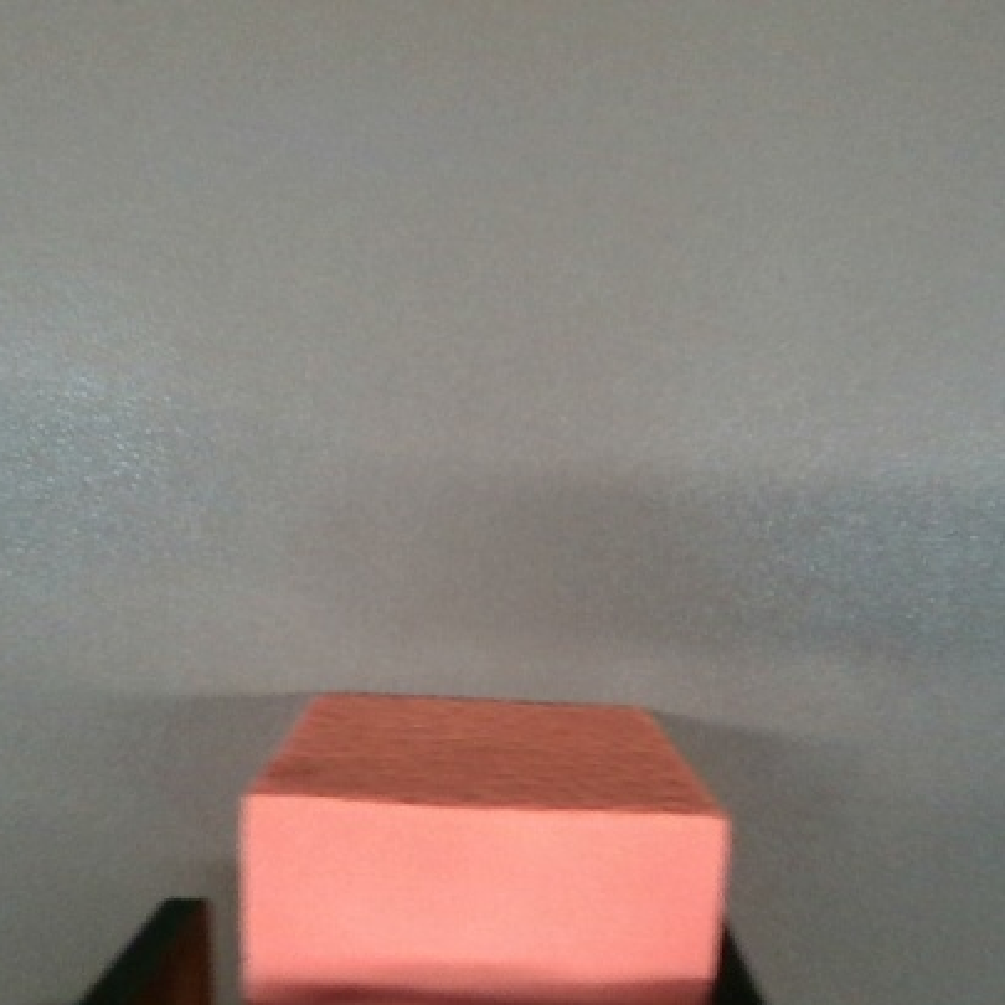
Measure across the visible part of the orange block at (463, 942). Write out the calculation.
Physical span ≈ 6.0 cm
Edges: (241, 942), (718, 942)
Apparent span = 718 − 241 = 477 px
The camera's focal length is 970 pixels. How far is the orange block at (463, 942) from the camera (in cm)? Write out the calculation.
Depth = focal length × physical span / apparent span = 970 × 6.0 / 477 = 12.2 cm
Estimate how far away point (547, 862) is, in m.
0.119
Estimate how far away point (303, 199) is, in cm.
16.8
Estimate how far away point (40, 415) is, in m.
0.170
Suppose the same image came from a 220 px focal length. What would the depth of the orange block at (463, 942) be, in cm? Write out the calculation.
Depth = focal length × physical span / apparent span = 220 × 6.0 / 477 = 2.8 cm
